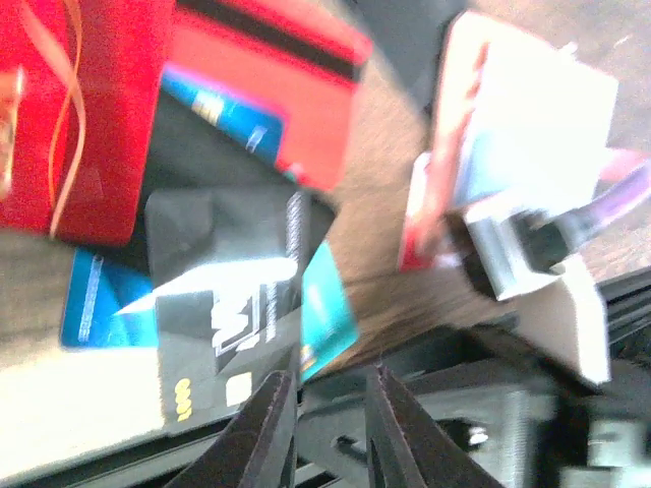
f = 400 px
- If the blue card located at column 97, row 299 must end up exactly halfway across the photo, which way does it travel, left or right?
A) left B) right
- B)
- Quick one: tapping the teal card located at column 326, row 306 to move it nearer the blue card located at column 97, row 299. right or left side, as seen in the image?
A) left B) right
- B)
